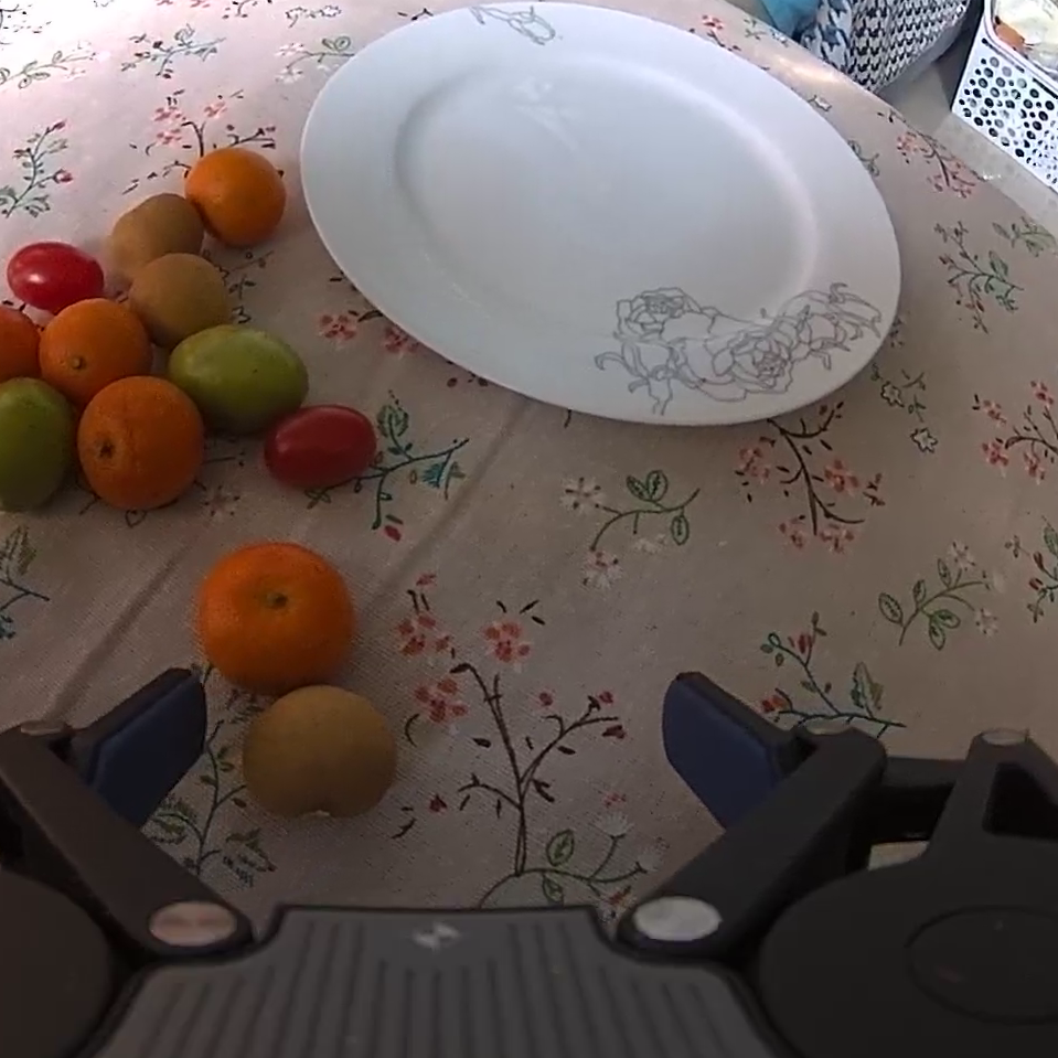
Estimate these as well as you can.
Would rotating the camera to the left push the brown kiwi further from the centre of view? no
Which way should the brown kiwi slide to get farther from the centre of the photo, right or left? left
